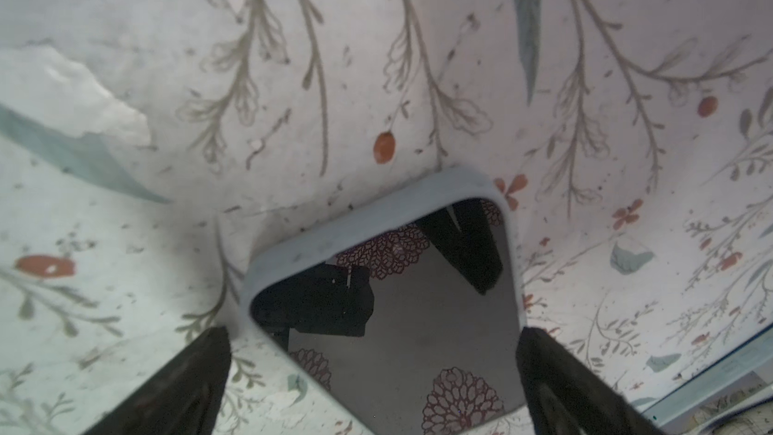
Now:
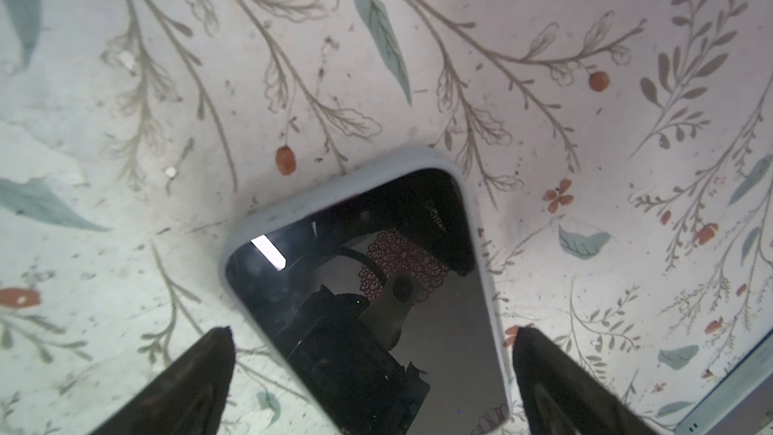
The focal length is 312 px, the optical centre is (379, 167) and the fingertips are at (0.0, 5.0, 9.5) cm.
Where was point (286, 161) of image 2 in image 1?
[384, 148]
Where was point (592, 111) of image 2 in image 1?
[689, 136]
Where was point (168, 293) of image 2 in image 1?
[221, 274]
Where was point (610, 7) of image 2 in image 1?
[750, 30]
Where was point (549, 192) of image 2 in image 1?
[620, 210]
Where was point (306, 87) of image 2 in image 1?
[430, 69]
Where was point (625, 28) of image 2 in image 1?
[752, 55]
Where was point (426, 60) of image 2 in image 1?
[561, 58]
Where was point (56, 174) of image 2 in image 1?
[118, 130]
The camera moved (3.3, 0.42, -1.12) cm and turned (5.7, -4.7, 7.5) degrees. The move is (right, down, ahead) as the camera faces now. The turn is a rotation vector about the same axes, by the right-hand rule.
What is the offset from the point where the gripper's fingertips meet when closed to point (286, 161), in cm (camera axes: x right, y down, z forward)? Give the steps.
In image 1: (384, 148)
Lens distortion: small
Corrected for the turn = (384, 148) rotated by (-5.7, 4.7, -7.5) degrees = (409, 177)
Parallax in x = 409 - 286 = 123 px
Pixels from centre = 409 - 379 = 30 px
Depth = (focal length * move right - pixels from centre * move ahead) / parallax = (312 * 3.3 - 30 * (-1.12)) / 123 = (1029.6 - (-33.6)) / 123 = 1063.2 / 123 = 8.6 cm
Right of the camera = (x - centre x) * depth / focal length = (286 - 379) * 8.6 / 312 = -2.6 cm
Down from the camera = (y - centre y) * depth / focal length = (161 - 167) * 8.6 / 312 = -0.2 cm
From the fingertips = (right, down, depth) - fingertips = (-2.6, -0.2, 8.6) - (0.0, 5.0, 9.5) = (-2.6, -5.2, -0.9) cm
Between the fingers? no
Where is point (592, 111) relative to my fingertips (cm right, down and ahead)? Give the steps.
In image 1: (689, 136)
Lens distortion: small
Corrected for the turn = (689, 136) rotated by (-5.7, 4.7, -7.5) degrees = (735, 121)
Parallax in x = 735 - 592 = 143 px
Pixels from centre = 735 - 379 = 356 px
Depth = (focal length * move right - pixels from centre * move ahead) / parallax = (312 * 3.3 - 356 * (-1.12)) / 143 = (1029.6 - (-398.72)) / 143 = 1428.32 / 143 = 10.0 cm
Right of the camera = (x - centre x) * depth / focal length = (592 - 379) * 10.0 / 312 = 6.8 cm
Down from the camera = (y - centre y) * depth / focal length = (111 - 167) * 10.0 / 312 = -1.8 cm
From the fingertips = (right, down, depth) - fingertips = (6.8, -1.8, 10.0) - (0.0, 5.0, 9.5) = (6.8, -6.8, 0.5) cm
Between the fingers? no
